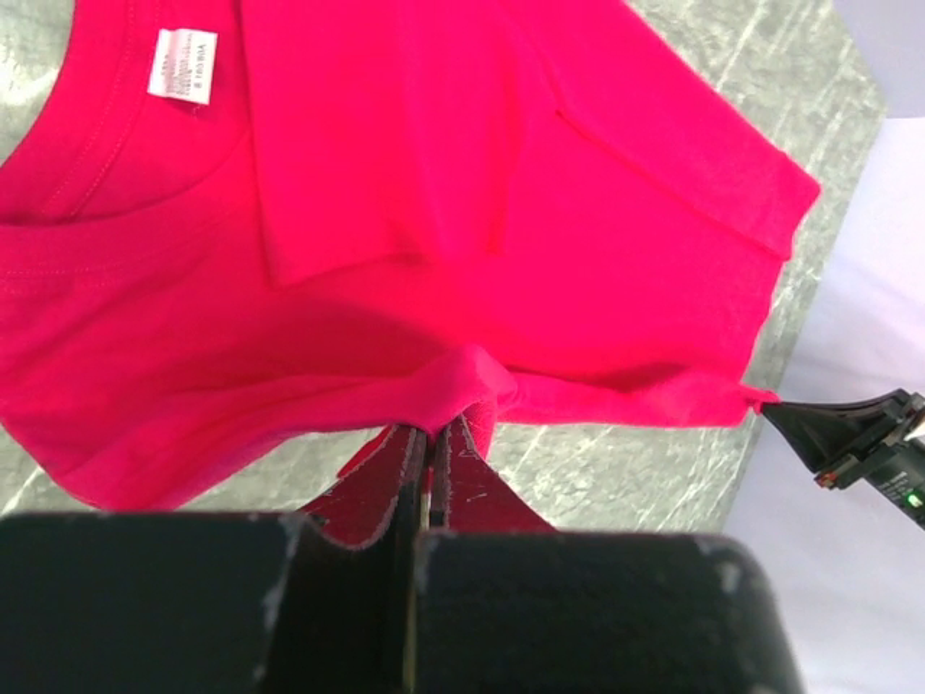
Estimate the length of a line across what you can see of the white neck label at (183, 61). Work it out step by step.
Actual span ≈ 2.5 cm
Edges: (177, 99), (189, 29)
Span in pixels = √((189 − 177)² + (99 − 29)²) = 71 px
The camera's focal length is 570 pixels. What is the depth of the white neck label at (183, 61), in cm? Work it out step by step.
Depth = focal length × actual span / span in pixels = 570 × 2.5 / 71 = 20.1 cm
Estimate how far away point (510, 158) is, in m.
0.338
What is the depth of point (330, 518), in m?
0.076
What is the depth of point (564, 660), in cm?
2.9
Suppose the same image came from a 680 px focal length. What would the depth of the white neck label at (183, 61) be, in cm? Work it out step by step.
Depth = focal length × actual span / span in pixels = 680 × 2.5 / 71 = 23.9 cm
